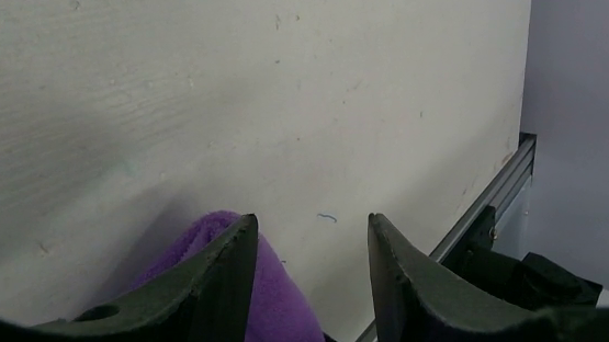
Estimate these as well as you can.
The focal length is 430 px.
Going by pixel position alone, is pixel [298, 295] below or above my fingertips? below
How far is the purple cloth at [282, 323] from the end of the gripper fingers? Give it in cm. 10.5 cm
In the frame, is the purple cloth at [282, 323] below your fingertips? yes
